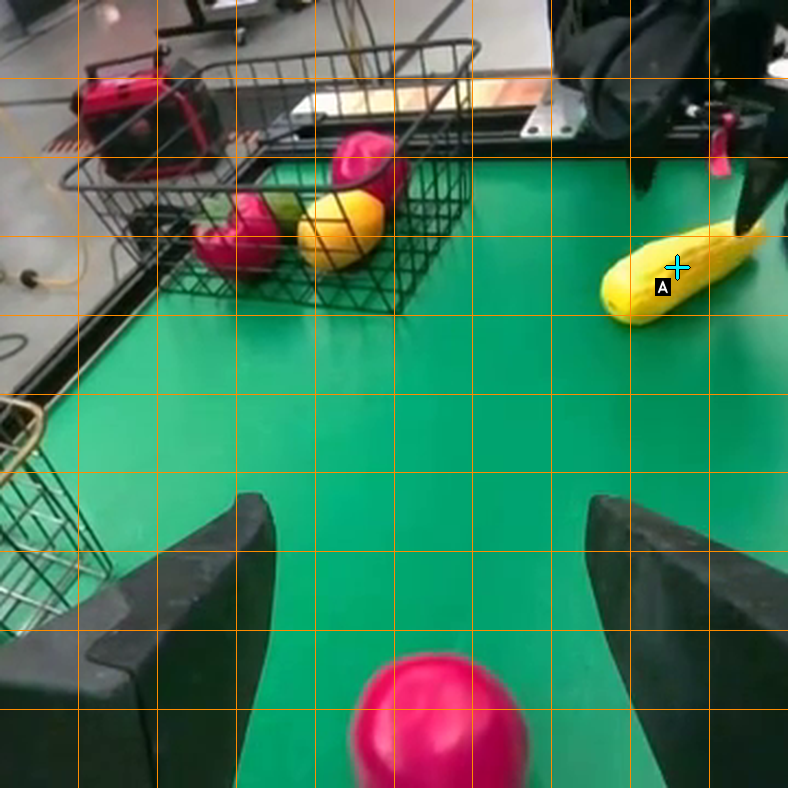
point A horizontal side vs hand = right
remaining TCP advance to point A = 33.9 cm
